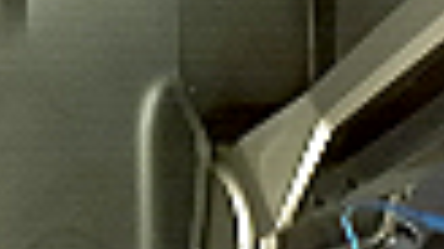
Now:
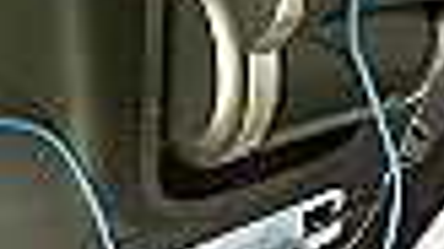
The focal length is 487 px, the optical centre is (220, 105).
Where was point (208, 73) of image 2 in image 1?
[231, 235]
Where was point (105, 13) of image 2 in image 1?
[169, 195]
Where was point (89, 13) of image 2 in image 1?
[158, 194]
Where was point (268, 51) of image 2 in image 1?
[270, 229]
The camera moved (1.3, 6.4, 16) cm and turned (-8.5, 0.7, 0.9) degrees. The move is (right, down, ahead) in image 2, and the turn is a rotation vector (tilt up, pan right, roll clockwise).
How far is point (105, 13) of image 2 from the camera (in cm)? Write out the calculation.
In image 1: (169, 195)
Lens distortion: small
With the camera's turn undone = (169, 195) rotated by (8.5, -0.7, -0.9) degrees = (165, 123)
Parallax in y = 123 - 13 = 110 px
Pixels from centre = 123 - 105 = 18 px
Depth = (focal length * move down - pixels from centre * move ahead) / parallax = (487 * 6.4 - 18 * 16) / 110 = (3116.8 - 288) / 110 = 2828.8 / 110 = 25.7 cm
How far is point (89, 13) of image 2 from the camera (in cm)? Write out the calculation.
In image 1: (158, 194)
Lens distortion: small
With the camera's turn undone = (158, 194) rotated by (8.5, -0.7, -0.9) degrees = (154, 122)
Parallax in y = 122 - 13 = 109 px
Pixels from centre = 122 - 105 = 17 px
Depth = (focal length * move down - pixels from centre * move ahead) / parallax = (487 * 6.4 - 17 * 16) / 109 = (3116.8 - 272) / 109 = 2844.8 / 109 = 26.1 cm
